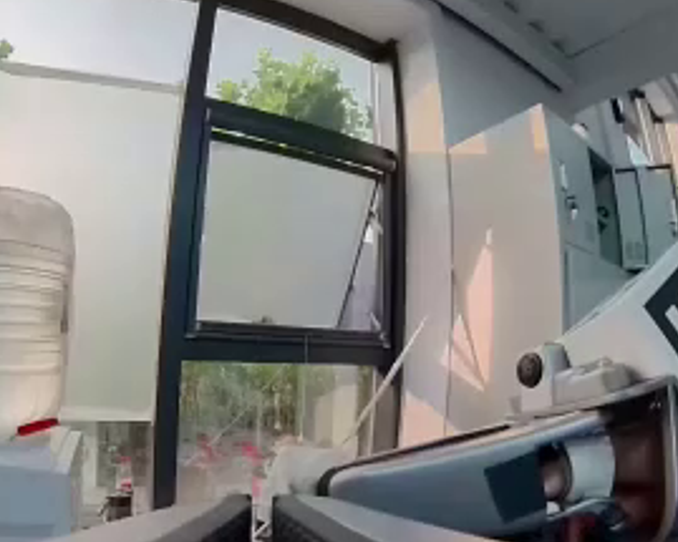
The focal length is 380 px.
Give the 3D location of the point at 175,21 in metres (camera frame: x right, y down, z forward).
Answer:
(-0.602, -1.020, 1.306)

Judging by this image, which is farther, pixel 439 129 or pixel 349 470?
pixel 439 129

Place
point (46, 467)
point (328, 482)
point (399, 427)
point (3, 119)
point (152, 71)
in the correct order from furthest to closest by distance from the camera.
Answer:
point (399, 427) > point (152, 71) > point (3, 119) > point (46, 467) > point (328, 482)

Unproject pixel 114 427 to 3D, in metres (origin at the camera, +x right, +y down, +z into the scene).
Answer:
(-0.779, 0.548, 1.113)

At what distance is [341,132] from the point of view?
1715 millimetres

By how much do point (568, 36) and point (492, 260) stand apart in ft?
5.80

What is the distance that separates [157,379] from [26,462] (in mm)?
585

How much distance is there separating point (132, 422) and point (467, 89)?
1.91 meters

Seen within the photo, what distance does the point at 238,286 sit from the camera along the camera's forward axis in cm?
132.2

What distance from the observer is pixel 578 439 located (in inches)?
4.86

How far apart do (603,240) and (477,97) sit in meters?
0.84

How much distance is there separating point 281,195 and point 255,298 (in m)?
0.42

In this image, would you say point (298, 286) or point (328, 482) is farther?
point (298, 286)

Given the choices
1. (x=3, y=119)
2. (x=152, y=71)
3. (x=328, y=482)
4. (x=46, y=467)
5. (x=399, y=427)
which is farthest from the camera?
(x=399, y=427)

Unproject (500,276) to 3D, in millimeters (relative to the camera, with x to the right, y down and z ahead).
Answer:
(524, 10, 1235)

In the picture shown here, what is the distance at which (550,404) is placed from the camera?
0.17m

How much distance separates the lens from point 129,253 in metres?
1.12

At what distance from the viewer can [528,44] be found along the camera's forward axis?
1943mm

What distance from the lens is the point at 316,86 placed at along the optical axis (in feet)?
5.47

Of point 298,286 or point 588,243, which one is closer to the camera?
point 588,243

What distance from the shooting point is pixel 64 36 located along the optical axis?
1071mm

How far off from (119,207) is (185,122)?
1.216 ft

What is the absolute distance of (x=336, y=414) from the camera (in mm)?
1671
